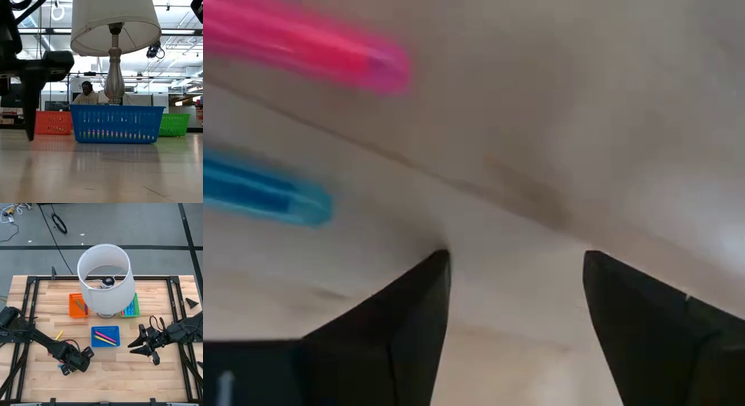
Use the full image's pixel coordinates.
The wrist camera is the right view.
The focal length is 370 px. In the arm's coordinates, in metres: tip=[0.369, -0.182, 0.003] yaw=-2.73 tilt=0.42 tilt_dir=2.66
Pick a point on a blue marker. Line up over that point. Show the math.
Blue marker: at (224, 180)
Going straight down, the gripper lands at: (513, 256)
Error right in the picture ~ -0.065 m
Error up in the picture ~ 0.041 m
Picture right, in the arm's axes = (cos(yaw), sin(yaw)) = (cos(-2.73), sin(-2.73)) = (-0.916, -0.400)
Picture up, in the arm's axes = (-sin(yaw), cos(yaw)) = (0.400, -0.916)
Move = error right * picture right + error up * picture up = -0.065 * (-0.916, -0.400) + 0.041 * (0.400, -0.916) = (0.076, -0.012) m
New position = tip + move = (0.369, -0.182) + (0.076, -0.012) = (0.445, -0.194) m
Length of the move = sqrt(0.076**2 + (-0.012)**2) = 0.077 m
Lined up before the move (within 0.02 m)? 0.077 >= 0.02, so no
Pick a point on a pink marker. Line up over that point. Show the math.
Pink marker: at (291, 45)
Going straight down, the gripper lands at: (513, 256)
Error right in the picture ~ -0.043 m
Error up in the picture ~ 0.066 m
Picture right, in the arm's axes = (cos(yaw), sin(yaw)) = (cos(-2.73), sin(-2.73)) = (-0.916, -0.400)
Picture up, in the arm's axes = (-sin(yaw), cos(yaw)) = (0.400, -0.916)
Move = error right * picture right + error up * picture up = -0.043 * (-0.916, -0.400) + 0.066 * (0.400, -0.916) = (0.066, -0.043) m
New position = tip + move = (0.369, -0.182) + (0.066, -0.043) = (0.435, -0.225) m
Length of the move = sqrt(0.066**2 + (-0.043)**2) = 0.079 m
Lined up before the move (within 0.02 m)? 0.079 >= 0.02, so no
